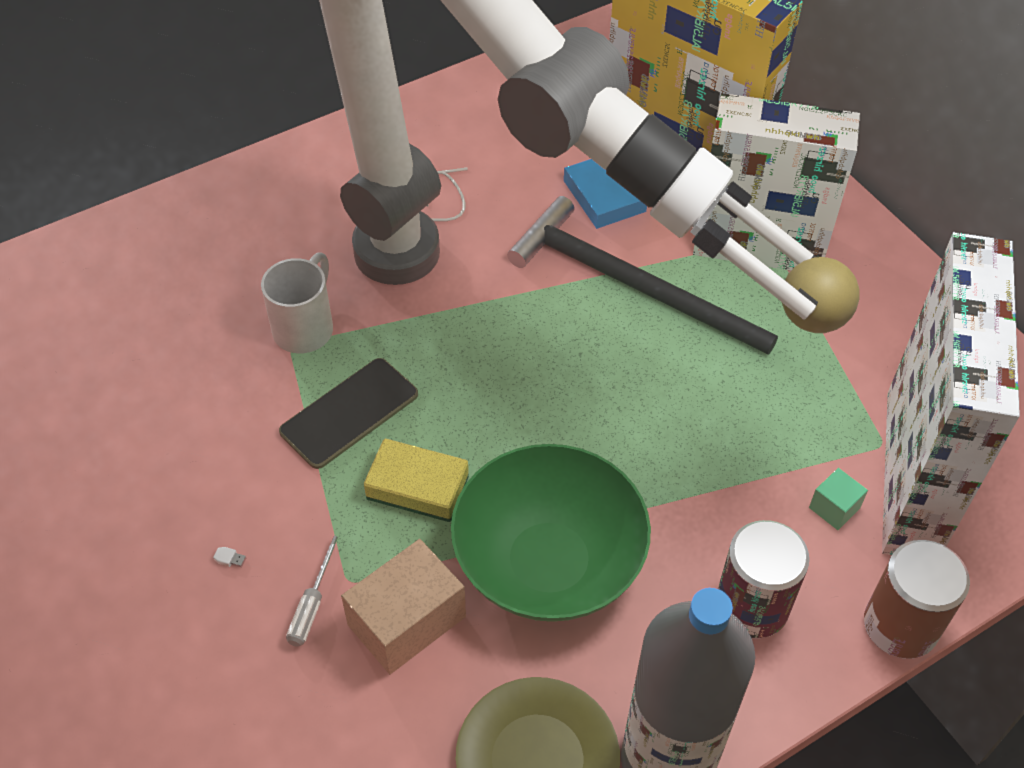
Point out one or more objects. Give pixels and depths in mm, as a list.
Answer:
- sponge [416, 479]: 1332 mm
- box [784, 170]: 1423 mm

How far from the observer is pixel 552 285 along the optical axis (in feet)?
5.025

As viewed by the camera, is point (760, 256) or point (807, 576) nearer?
point (807, 576)

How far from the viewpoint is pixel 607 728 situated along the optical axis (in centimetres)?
119.1

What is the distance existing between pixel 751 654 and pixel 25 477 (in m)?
0.806

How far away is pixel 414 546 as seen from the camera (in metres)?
1.245

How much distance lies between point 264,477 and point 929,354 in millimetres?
694

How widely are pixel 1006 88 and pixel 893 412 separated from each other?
0.365m

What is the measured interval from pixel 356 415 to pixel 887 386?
596 millimetres

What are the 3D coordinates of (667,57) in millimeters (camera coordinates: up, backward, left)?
(377, -1479, -179)

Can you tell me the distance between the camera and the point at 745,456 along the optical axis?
138.7 cm

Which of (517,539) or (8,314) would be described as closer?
(517,539)

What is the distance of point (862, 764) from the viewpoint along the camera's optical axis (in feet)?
6.646

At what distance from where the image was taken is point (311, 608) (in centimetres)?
125.9

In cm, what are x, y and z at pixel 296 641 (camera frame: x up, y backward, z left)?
(-24.9, -124.0, 20.9)

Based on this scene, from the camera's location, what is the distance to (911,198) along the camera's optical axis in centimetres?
157.7

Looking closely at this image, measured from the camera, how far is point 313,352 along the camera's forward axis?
4.821 feet

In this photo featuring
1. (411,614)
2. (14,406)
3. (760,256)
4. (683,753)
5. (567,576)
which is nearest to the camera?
(683,753)
